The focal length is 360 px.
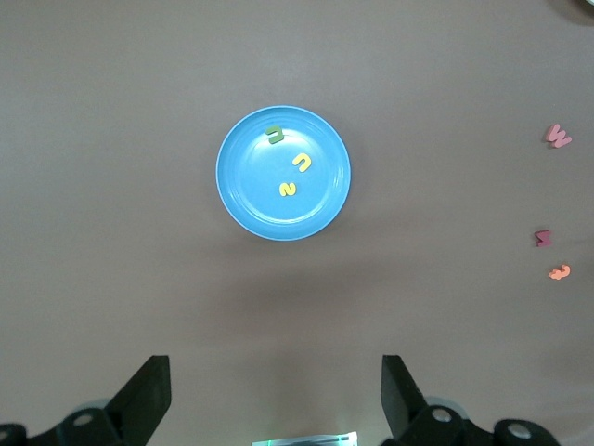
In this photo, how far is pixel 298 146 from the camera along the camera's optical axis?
0.536 m

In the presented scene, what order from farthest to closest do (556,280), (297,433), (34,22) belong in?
(297,433)
(556,280)
(34,22)

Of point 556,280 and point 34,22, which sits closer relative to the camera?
point 34,22

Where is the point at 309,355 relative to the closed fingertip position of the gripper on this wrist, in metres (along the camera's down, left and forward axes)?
(0.159, -0.027, 0.456)

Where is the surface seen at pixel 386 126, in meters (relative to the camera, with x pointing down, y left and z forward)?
(-0.150, -0.130, 0.537)

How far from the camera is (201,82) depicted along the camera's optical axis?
522 millimetres

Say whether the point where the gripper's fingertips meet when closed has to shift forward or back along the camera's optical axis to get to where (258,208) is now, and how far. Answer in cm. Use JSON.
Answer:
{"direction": "forward", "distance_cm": 39.1}

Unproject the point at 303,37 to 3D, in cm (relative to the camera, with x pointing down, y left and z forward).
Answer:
(-26.9, -0.6, 50.9)

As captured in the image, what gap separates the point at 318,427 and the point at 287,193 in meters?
0.434

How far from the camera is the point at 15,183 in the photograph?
0.553 meters

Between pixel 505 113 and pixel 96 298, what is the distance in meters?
0.710

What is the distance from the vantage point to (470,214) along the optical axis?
1.860 feet

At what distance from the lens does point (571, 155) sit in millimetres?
548

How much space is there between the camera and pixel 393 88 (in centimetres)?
52.5

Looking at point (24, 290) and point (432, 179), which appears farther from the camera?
point (24, 290)

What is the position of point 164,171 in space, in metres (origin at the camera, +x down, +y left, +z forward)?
(-0.085, 0.207, 0.550)

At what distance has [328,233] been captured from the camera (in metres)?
0.573

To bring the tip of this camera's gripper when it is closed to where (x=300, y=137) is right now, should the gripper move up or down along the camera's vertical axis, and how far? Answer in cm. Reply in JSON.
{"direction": "up", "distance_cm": 19.4}

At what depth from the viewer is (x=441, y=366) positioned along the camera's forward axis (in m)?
0.626

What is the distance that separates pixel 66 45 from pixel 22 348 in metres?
0.502

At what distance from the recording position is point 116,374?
2.062 feet

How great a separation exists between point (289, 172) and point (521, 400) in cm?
58.1

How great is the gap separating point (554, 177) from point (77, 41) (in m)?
0.741

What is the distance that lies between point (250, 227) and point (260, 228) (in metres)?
0.016

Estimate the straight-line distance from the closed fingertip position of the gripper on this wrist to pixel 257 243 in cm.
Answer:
41.7

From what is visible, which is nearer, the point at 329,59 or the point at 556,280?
the point at 329,59

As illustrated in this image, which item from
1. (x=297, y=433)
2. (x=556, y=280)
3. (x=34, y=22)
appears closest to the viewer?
(x=34, y=22)
